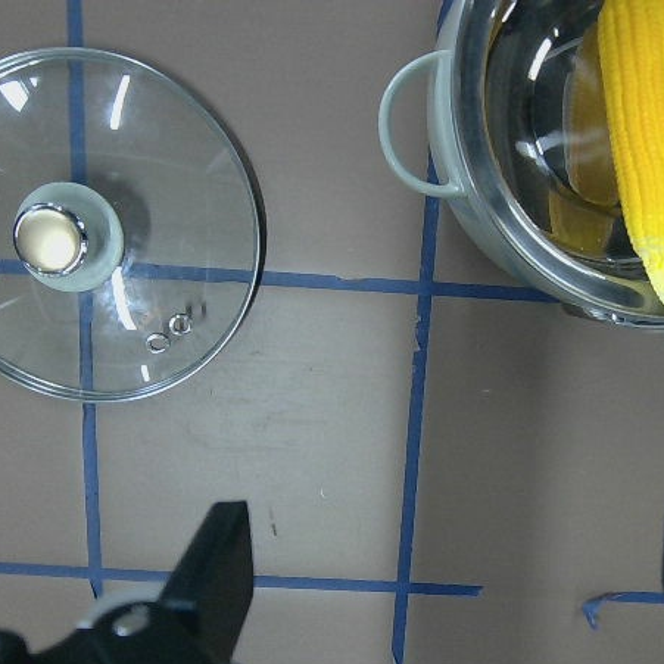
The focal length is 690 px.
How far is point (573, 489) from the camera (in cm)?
52.0
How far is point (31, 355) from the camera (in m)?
0.488
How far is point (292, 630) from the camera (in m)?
0.541
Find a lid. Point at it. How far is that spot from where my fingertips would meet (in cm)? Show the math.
Where the fingertips would meet: at (456, 518), depth ≈ 15.9 cm
Lid: at (94, 209), depth ≈ 43.0 cm
Ahead = object depth − fingertip depth = 43.0 − 15.9 = 27.1 cm
Right of the fingertips ≈ -20.6 cm
Down from the fingertips ≈ -12.7 cm
Total distance = √(ahead² + right² + down²) = √(27.1² + (-20.6)² + (-12.7)²) = 36.3 cm
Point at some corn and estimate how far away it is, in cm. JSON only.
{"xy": [645, 36], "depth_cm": 35.9}
